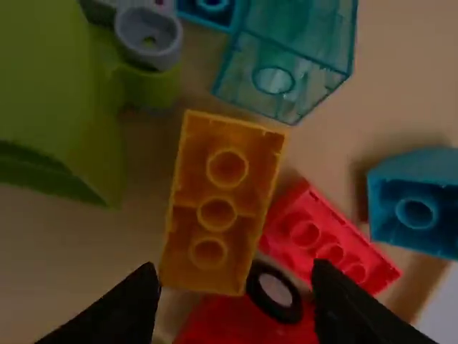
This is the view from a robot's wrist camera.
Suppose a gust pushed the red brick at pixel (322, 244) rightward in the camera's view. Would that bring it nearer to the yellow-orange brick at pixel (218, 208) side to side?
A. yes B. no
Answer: B
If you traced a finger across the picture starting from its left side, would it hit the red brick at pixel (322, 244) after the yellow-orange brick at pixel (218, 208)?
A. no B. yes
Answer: B
